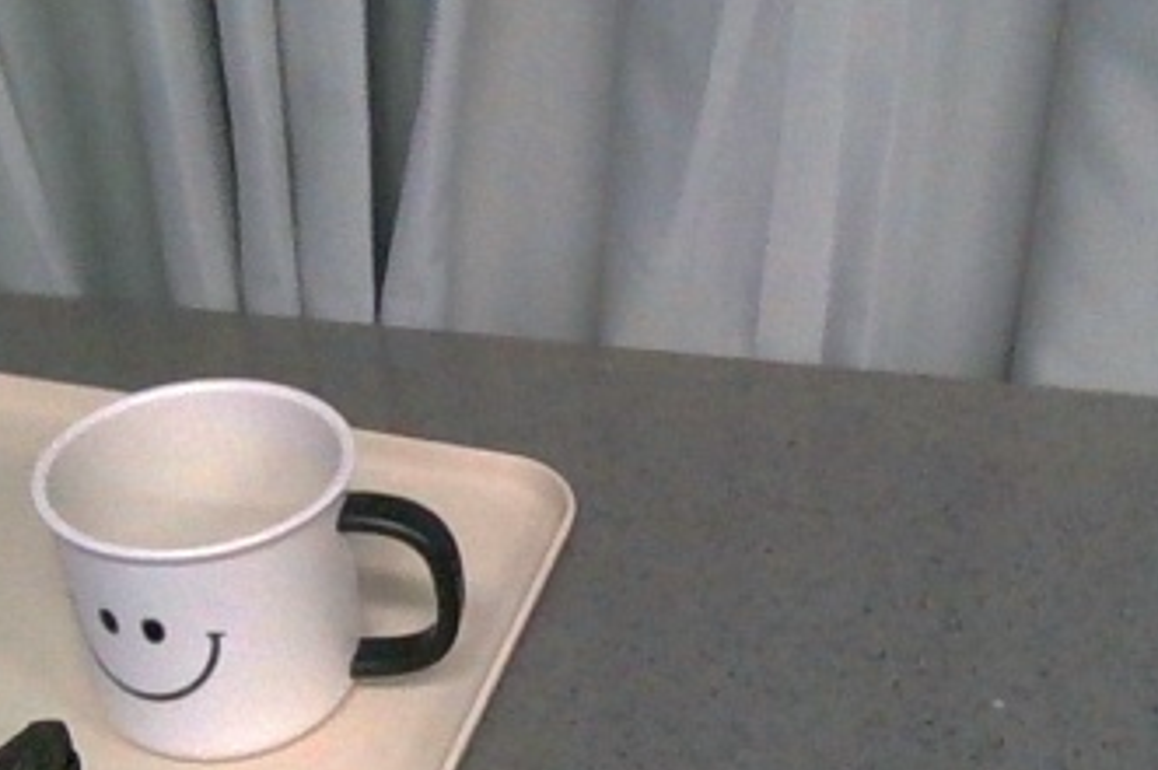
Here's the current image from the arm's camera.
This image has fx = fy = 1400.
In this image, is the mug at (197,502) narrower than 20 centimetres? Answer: Yes.
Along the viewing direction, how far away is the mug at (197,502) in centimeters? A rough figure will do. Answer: 45
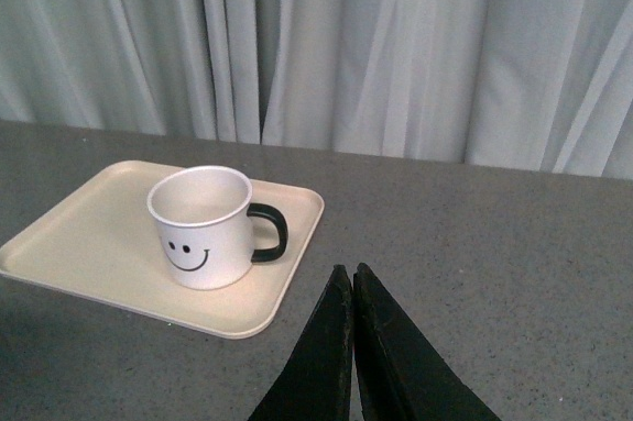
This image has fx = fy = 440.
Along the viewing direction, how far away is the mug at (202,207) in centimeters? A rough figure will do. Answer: 44
